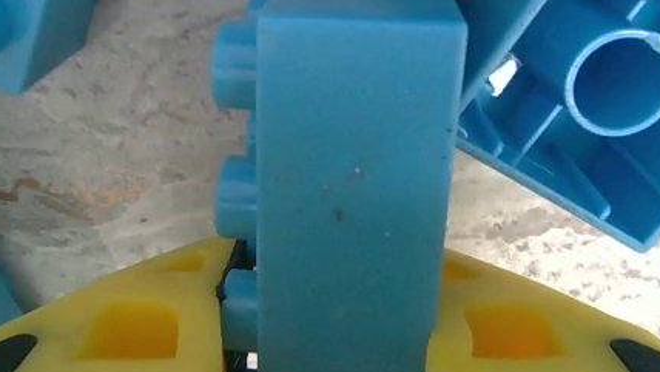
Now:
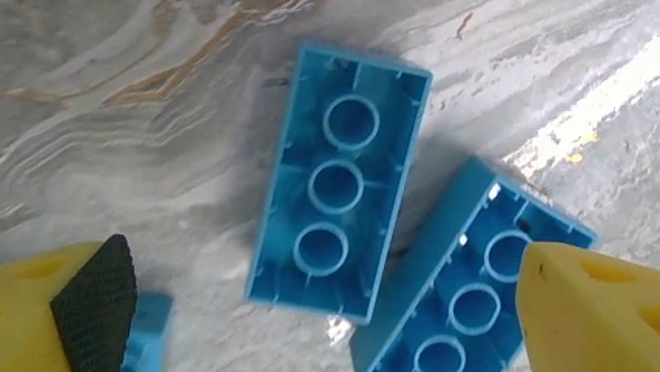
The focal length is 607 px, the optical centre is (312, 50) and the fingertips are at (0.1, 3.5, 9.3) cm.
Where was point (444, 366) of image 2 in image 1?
[632, 99]
